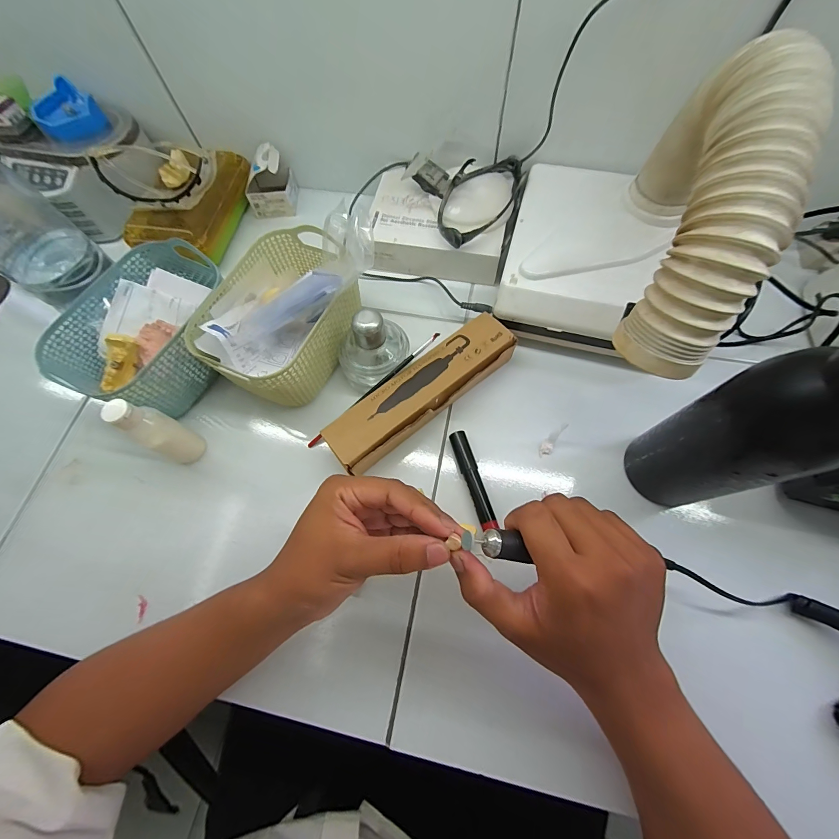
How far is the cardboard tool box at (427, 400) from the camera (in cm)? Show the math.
Edges: (335, 456), (505, 326)
Real size ≈ 21.8 cm
Size in the image = √((505 − 335)² + (456 − 326)²) = 214 px
Focal length ≈ 350 px
Depth = focal length × real size / size in the image = 350 × 21.8 / 214 = 35.7 cm
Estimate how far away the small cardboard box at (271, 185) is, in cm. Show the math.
Edges: (268, 142), (268, 218)
Real size ≈ 10.3 cm
Size in the image = 218 − 142 = 76 px
Depth = focal length × real size / size in the image = 350 × 10.3 / 76 = 47.4 cm
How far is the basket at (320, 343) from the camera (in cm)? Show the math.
Edges: (322, 230), (222, 376)
Real size ≈ 18.2 cm
Size in the image = √((322 − 222)² + (376 − 230)²) = 177 px
Depth = focal length × real size / size in the image = 350 × 18.2 / 177 = 36.0 cm
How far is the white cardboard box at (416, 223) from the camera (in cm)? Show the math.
Edges: (369, 212), (504, 231)
Real size ≈ 17.0 cm
Size in the image = √((504 − 369)² + (231 − 212)²) = 136 px
Depth = focal length × real size / size in the image = 350 × 17.0 / 136 = 43.8 cm
